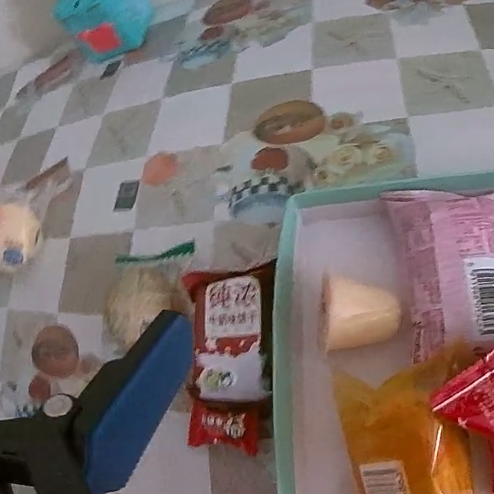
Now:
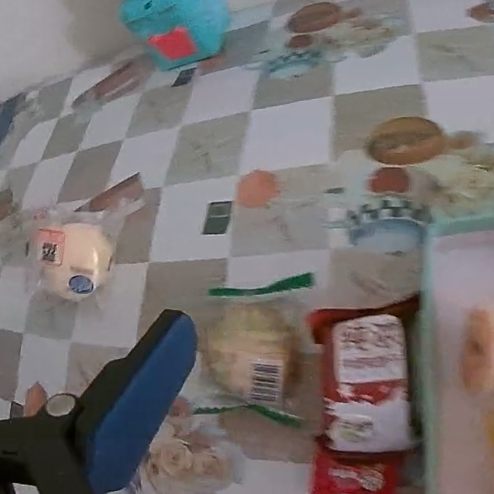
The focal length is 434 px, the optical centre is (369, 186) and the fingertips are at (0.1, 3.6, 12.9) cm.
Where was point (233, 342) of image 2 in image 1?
[127, 303]
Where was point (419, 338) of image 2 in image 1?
[273, 299]
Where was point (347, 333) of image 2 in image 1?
[214, 293]
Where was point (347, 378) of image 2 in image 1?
[212, 332]
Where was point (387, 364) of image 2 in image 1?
[246, 321]
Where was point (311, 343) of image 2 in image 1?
[190, 303]
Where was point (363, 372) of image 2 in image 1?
[226, 327]
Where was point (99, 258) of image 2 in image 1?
[28, 233]
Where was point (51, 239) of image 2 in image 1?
out of view
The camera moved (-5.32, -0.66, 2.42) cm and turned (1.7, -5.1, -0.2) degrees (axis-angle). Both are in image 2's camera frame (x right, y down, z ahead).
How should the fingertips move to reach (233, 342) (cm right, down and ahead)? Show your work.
Match in image 1: (127, 303)
Lens distortion: too large to triangulate
Depth by eye ≈ 20.8 cm
Right of the camera ≈ -7.1 cm
Down from the camera ≈ 8.2 cm
From the fingertips = (right, down, depth) − fingertips = (-7.1, 8.2, 20.8) − (0.1, 3.6, 12.9) = (-7.2, 4.6, 7.9) cm
Would the fingertips close on that exact spot? no
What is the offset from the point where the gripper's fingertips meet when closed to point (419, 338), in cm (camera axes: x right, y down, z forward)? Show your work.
Match in image 1: (273, 299)
Lens distortion: small
With the camera's turn undone = (273, 299) rotated by (-1.7, 5.1, 0.2) degrees = (312, 311)
Shift in x = 312 − 419 = -107 px
Pixels from centre = 312 − 369 = -57 px
Depth = (focal length × move right − pixels from centre × move ahead) / shift = (434 × (-5.32) − (-57) × 2.42) / (-107) = (-2308.88 − (-137.94)) / (-107) = -2170.94 / (-107) = 20.3 cm
Right of the camera ≈ 2.4 cm
Down from the camera ≈ 7.5 cm
From the fingertips = (right, down, depth) − fingertips = (2.4, 7.5, 20.3) − (0.1, 3.6, 12.9) = (2.3, 3.9, 7.4) cm
Would the fingertips close on that exact spot? no
